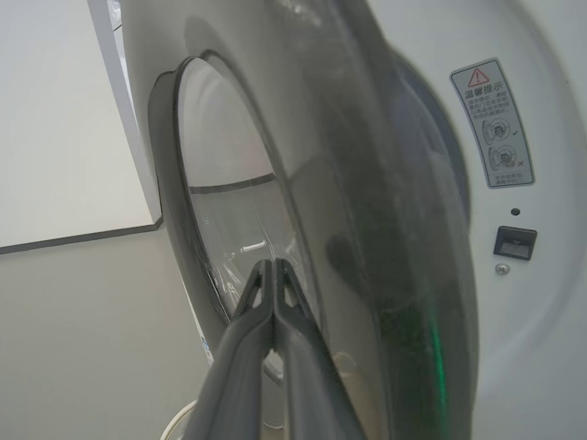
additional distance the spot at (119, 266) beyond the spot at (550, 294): 90 cm
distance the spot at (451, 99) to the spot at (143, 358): 81 cm
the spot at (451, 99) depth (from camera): 19 cm
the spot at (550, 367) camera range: 19 cm
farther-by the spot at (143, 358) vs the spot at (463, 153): 51 cm
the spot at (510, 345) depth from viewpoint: 22 cm
